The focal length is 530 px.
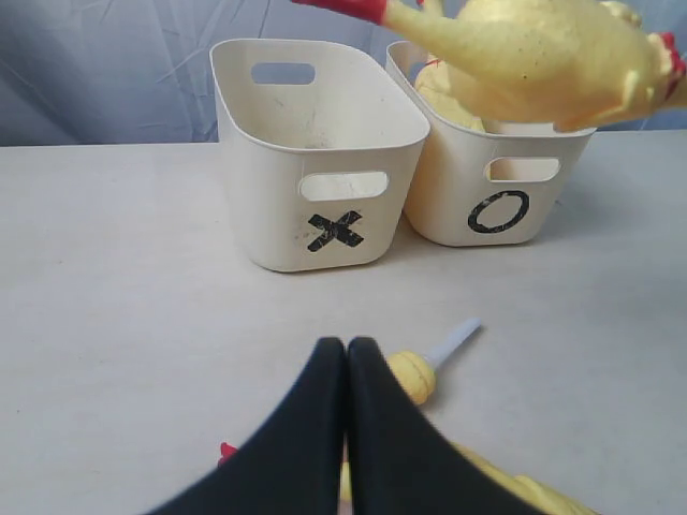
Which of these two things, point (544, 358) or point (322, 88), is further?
point (322, 88)

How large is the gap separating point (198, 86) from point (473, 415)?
60.5 centimetres

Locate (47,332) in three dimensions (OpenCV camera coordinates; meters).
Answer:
(-0.235, 0.079, 0.425)

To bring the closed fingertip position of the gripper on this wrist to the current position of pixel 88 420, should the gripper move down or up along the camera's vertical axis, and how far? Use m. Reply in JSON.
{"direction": "down", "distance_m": 0.099}

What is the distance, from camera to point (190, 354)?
427 mm

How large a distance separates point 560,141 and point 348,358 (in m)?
0.46

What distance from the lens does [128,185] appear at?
59.3 cm

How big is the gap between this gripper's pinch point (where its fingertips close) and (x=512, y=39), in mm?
184

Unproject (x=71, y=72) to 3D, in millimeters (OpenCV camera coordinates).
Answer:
(-388, -230, 764)

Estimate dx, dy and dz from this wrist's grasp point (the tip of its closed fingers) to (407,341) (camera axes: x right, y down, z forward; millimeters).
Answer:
(56, 64, 348)

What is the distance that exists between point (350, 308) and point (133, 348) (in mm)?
187

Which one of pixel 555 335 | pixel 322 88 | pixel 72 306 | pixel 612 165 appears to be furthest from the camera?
pixel 612 165

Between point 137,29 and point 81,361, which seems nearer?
point 81,361

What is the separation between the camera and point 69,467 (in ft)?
1.14

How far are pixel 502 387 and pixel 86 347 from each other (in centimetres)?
33.8

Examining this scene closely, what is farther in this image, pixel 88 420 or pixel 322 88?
pixel 322 88

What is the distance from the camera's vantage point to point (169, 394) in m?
0.40

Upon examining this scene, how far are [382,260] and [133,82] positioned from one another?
0.48 meters

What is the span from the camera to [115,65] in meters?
0.76

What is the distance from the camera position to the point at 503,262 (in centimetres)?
57.8

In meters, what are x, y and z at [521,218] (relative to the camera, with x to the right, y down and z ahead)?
(0.192, -0.016, 0.570)

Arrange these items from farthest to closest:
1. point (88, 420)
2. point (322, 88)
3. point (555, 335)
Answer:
point (322, 88) → point (555, 335) → point (88, 420)

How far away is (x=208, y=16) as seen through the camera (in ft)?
2.35

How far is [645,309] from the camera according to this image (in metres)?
0.55

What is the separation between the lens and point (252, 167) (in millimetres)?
438

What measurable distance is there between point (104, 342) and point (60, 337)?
34 mm

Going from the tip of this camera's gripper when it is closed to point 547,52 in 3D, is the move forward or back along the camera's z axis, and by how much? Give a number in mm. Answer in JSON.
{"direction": "forward", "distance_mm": 121}
